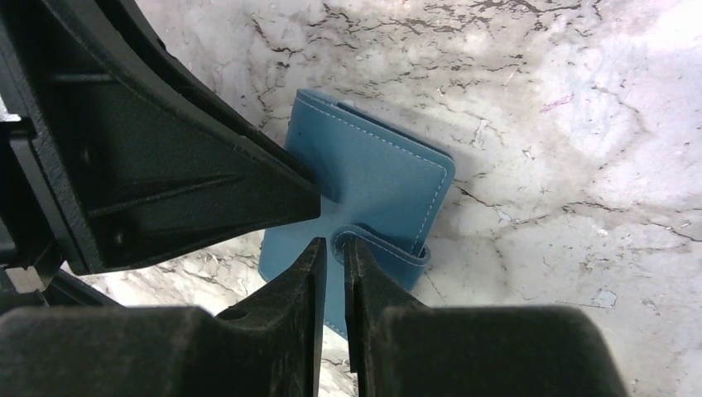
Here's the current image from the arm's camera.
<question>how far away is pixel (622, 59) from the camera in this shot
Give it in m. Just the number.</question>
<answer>0.113</answer>
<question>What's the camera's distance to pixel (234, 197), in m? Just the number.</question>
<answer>0.132</answer>
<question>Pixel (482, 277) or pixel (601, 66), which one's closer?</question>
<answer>pixel (601, 66)</answer>
